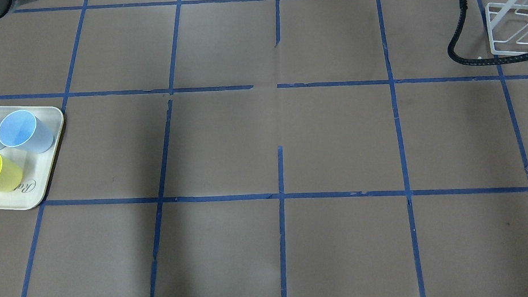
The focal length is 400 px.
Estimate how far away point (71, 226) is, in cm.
78.0
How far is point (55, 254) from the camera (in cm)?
76.6
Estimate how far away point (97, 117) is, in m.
0.874
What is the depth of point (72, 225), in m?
0.781
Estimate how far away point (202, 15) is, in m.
0.974
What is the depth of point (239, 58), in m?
0.913
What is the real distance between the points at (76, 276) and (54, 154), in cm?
25.2
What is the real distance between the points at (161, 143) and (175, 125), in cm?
4.8
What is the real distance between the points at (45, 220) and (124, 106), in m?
0.270
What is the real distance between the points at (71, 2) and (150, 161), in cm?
48.3
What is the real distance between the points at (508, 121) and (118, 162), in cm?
81.4
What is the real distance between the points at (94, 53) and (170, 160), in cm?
33.4
